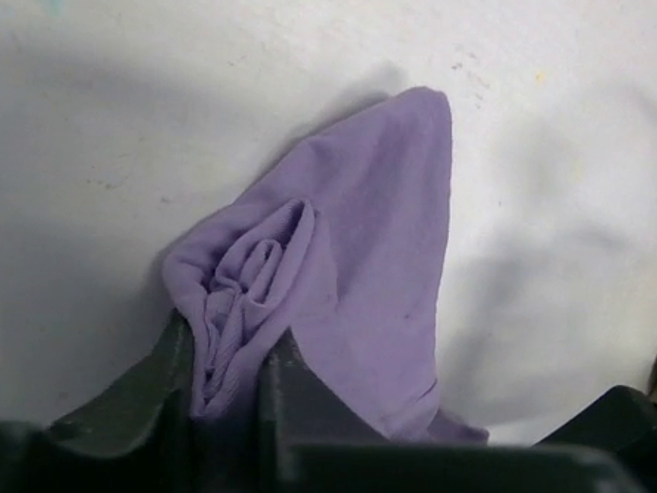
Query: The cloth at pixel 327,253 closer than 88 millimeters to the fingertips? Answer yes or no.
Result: Yes
